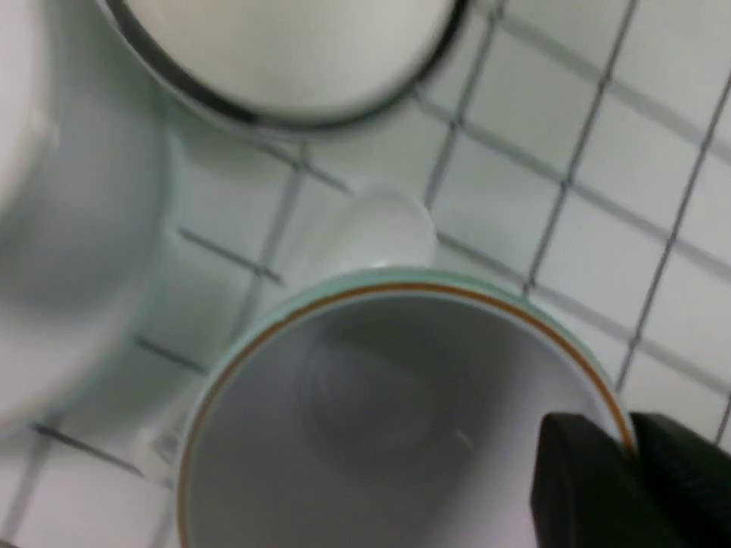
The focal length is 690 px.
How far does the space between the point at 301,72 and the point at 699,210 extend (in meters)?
0.164

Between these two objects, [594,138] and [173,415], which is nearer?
[173,415]

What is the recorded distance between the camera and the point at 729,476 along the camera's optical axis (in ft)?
0.289

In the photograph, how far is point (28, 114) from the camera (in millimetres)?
224

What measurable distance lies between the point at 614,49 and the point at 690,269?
3.47 inches

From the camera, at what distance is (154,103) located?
0.220 metres

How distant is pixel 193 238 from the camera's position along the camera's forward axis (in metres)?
0.238

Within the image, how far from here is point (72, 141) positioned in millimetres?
224

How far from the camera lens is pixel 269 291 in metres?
0.242

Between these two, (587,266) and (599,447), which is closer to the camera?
(599,447)

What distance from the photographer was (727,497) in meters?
0.084

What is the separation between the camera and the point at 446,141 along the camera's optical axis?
0.252 m

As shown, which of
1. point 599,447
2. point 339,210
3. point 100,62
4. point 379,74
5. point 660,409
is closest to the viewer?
point 599,447

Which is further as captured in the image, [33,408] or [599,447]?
[33,408]

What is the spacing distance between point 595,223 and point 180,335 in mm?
158

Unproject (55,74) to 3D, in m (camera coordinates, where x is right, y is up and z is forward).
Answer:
(-0.100, 0.064, 0.223)

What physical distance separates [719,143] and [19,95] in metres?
0.252

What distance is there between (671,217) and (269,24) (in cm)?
16.5

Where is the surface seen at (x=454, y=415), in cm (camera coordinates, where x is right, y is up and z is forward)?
(2.0, -3.3, 15.8)

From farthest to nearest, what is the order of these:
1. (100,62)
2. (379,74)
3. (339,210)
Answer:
(339,210) > (100,62) > (379,74)

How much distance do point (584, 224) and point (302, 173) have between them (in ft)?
0.352

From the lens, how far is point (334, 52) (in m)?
0.209

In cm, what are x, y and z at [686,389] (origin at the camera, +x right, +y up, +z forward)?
(12.3, -4.4, 26.7)
